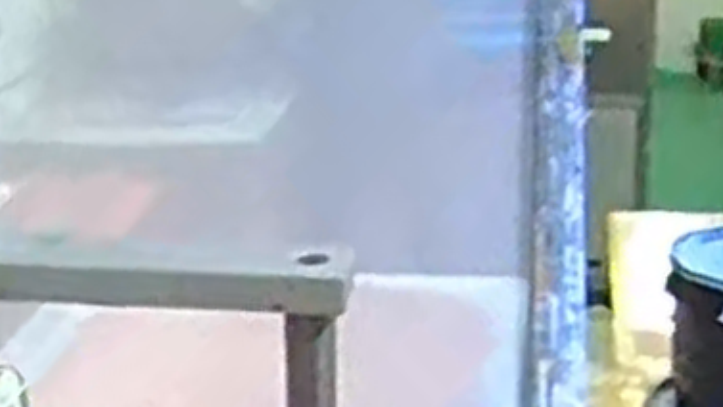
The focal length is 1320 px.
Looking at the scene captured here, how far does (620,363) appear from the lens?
1.670 m

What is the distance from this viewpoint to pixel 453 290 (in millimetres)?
1829

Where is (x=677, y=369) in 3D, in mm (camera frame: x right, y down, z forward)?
(349, 183, 1501)

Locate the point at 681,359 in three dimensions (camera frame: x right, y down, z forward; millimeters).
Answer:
(348, 170, 1479)

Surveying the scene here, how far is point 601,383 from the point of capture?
1581 millimetres

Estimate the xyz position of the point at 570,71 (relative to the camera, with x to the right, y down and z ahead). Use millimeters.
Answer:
(208, -132, 1336)

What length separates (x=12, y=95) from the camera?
9.326ft

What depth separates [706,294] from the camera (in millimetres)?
1413

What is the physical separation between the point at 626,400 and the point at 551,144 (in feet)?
1.237

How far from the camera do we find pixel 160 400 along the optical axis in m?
1.310

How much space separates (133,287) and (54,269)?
31mm

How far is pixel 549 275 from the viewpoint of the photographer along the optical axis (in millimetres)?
1239

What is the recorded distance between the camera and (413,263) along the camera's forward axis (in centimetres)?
292.5

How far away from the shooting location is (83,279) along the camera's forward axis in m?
0.506

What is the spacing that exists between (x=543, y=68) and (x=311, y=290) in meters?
0.885
